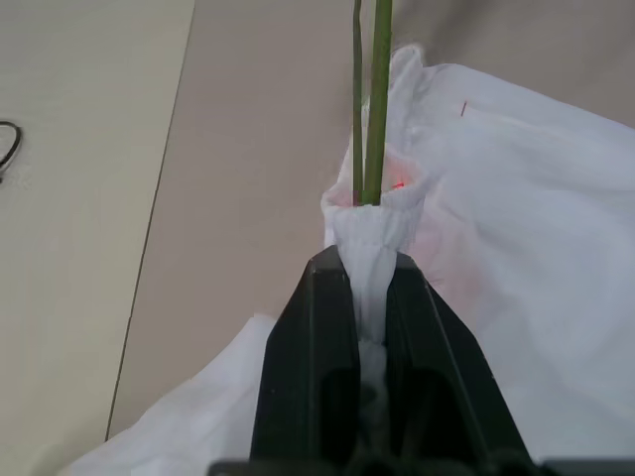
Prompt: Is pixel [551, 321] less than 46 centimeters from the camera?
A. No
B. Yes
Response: B

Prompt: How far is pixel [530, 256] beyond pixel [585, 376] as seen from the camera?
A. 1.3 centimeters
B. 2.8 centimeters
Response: B

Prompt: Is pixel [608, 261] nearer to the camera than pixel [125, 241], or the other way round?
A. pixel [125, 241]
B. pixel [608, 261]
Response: B

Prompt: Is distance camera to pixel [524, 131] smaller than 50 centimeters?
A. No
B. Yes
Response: B

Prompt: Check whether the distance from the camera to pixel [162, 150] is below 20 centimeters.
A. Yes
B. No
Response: B

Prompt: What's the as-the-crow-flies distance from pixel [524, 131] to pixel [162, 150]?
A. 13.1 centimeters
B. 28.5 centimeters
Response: B

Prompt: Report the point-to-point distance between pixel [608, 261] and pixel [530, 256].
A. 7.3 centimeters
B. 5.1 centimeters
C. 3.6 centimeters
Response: C

